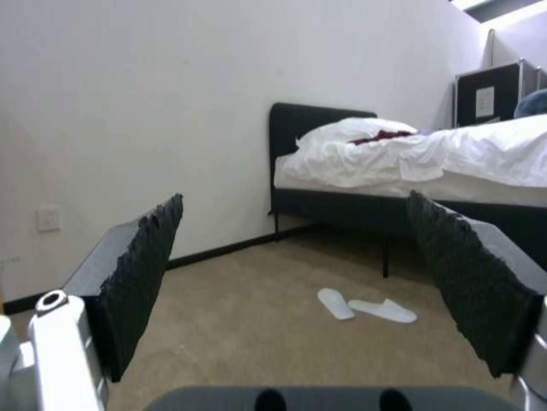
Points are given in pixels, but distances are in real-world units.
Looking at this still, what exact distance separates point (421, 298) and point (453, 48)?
407.1 cm

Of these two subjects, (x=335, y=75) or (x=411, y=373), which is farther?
(x=335, y=75)

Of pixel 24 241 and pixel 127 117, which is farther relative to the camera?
pixel 127 117

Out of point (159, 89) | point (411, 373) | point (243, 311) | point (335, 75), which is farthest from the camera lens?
point (335, 75)

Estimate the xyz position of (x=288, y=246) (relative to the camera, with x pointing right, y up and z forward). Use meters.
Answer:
(0.094, -0.218, 2.006)

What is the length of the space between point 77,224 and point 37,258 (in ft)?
0.619

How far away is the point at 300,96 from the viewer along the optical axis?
2250 millimetres

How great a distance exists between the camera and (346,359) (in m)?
0.868

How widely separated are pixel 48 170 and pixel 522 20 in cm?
560.7

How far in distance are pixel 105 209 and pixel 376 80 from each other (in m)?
2.658

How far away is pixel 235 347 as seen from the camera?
0.954 m

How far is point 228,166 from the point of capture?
1.886 metres

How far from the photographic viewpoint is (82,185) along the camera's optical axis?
4.482 ft

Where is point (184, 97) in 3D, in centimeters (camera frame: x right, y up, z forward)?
(-54.7, 49.1, 167.7)

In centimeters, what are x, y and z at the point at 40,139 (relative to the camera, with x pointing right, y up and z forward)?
(-107.7, 22.8, 126.0)

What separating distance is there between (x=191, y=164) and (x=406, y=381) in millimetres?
1412

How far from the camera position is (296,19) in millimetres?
2160

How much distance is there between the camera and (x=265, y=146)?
6.799 ft

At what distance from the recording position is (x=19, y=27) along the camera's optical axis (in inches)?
47.78

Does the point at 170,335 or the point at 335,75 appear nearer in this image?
the point at 170,335

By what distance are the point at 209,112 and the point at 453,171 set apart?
4.480 feet

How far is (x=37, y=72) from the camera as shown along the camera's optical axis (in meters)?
1.250

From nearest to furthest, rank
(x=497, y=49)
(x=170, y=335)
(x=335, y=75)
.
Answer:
(x=170, y=335) < (x=335, y=75) < (x=497, y=49)
